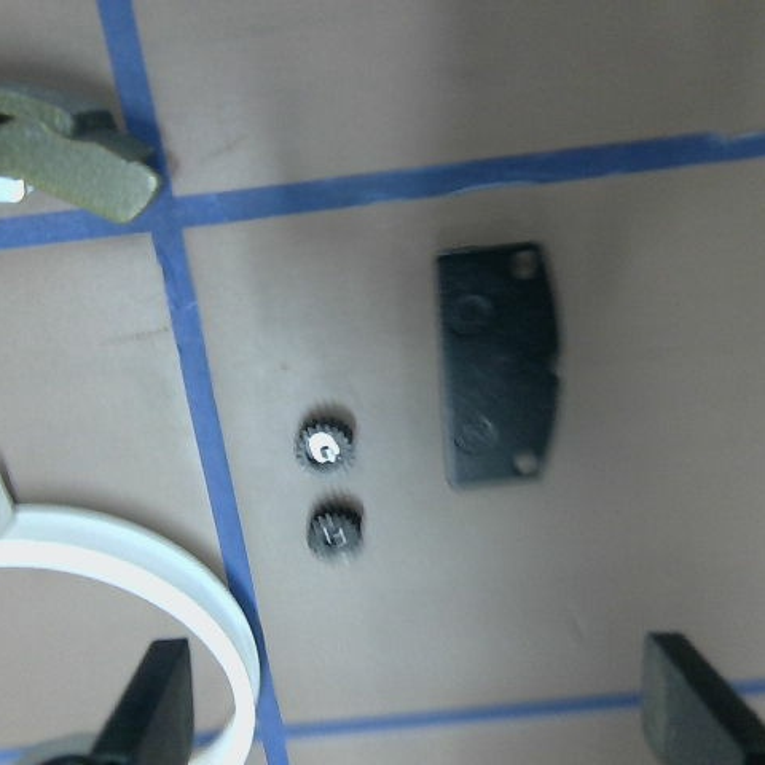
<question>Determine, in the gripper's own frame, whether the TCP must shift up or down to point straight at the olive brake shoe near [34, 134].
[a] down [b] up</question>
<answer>[b] up</answer>
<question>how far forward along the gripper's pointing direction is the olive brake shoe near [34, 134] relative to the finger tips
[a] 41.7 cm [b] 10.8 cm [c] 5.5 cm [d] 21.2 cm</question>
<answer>[c] 5.5 cm</answer>
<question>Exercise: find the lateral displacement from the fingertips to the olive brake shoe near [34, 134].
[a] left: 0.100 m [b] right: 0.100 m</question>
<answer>[a] left: 0.100 m</answer>
